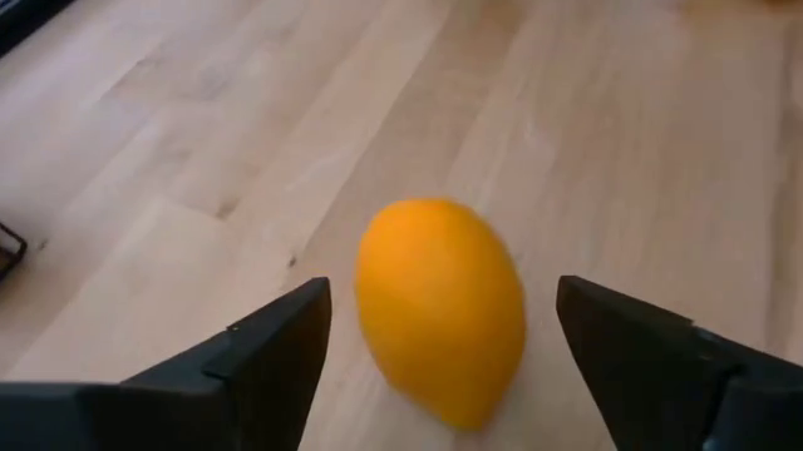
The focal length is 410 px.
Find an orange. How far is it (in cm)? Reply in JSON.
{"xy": [439, 290], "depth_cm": 11.9}
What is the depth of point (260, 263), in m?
0.191
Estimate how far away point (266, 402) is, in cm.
7.1
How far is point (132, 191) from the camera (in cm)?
22.2
